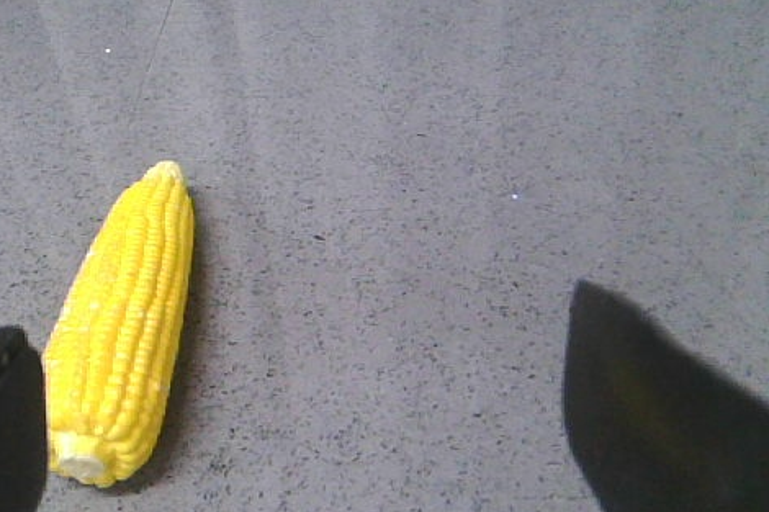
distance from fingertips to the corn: 0.21 meters
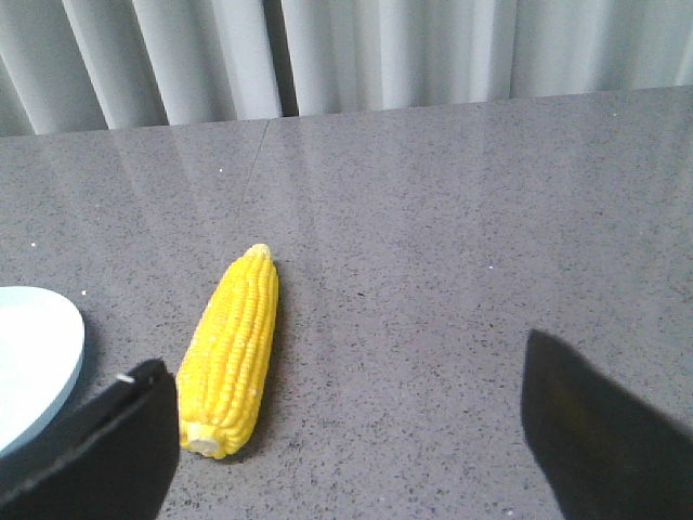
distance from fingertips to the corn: 0.20 meters
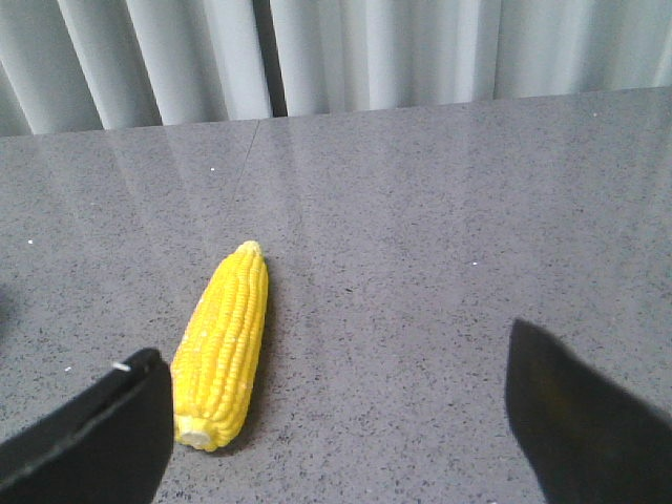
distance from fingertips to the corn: 0.20 meters
